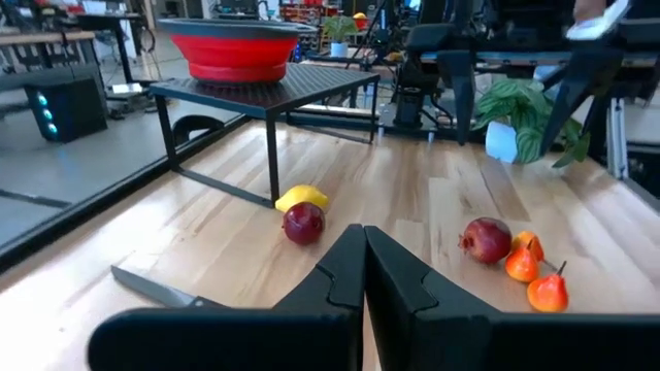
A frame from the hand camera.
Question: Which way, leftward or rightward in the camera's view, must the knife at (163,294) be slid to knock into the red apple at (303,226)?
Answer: rightward

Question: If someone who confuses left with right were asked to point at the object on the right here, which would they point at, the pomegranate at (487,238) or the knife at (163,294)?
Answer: the knife

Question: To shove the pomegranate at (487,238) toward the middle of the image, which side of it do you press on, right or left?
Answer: right

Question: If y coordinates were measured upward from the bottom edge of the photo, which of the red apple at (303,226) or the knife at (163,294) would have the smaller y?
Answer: the knife

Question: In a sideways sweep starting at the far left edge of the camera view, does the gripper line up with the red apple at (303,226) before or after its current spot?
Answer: before

